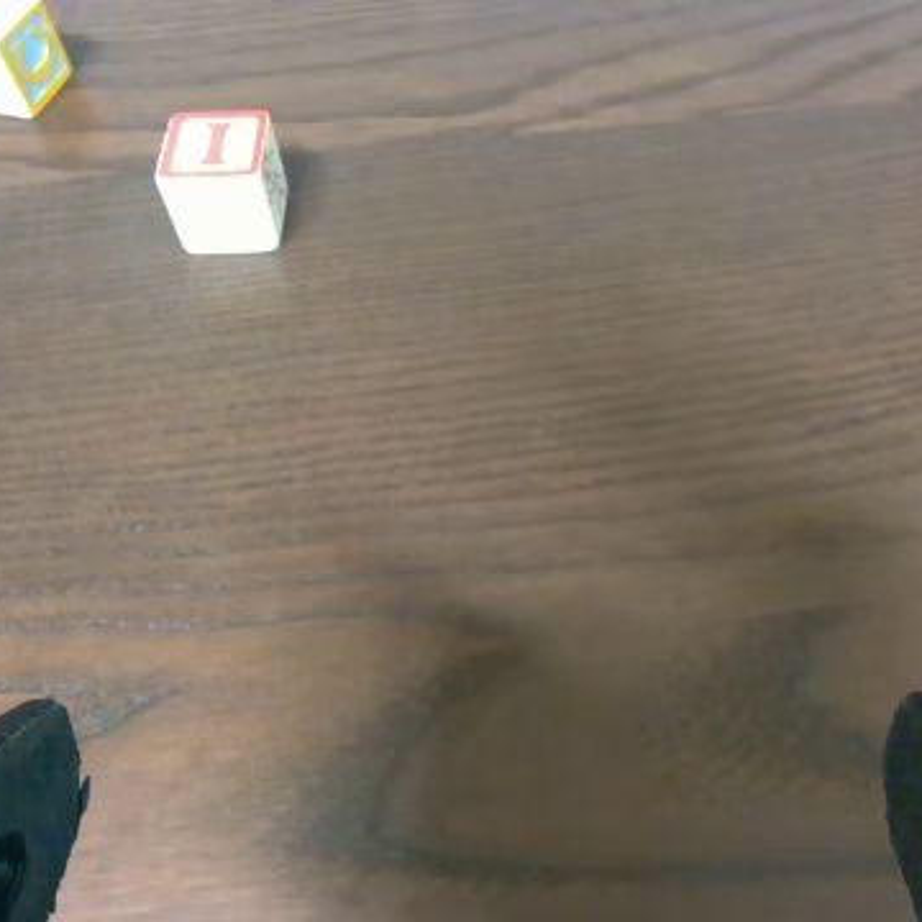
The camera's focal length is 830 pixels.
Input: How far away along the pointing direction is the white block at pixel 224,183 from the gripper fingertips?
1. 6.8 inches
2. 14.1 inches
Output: 1
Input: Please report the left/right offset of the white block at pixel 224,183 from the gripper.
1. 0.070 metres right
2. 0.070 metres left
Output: 2
